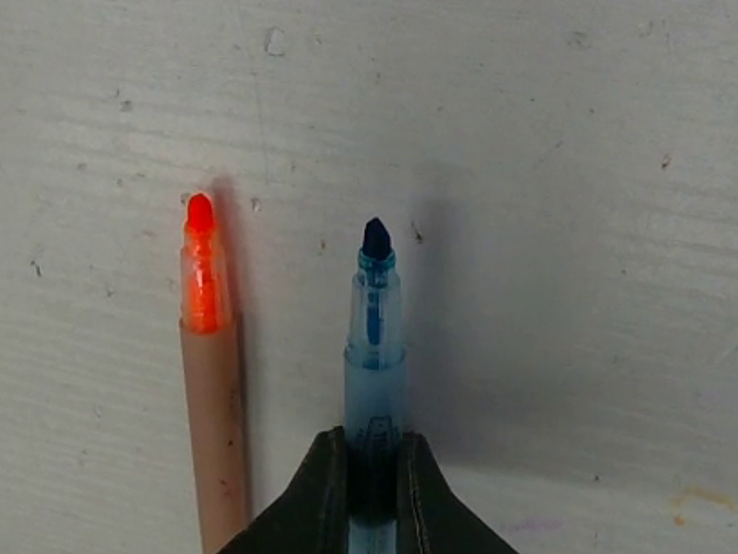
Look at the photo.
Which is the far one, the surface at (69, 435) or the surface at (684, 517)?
surface at (69, 435)

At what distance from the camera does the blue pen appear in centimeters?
12.4

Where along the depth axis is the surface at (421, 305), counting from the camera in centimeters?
13.3

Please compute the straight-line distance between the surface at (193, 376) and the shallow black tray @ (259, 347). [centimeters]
shallow black tray not found

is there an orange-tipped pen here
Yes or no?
yes

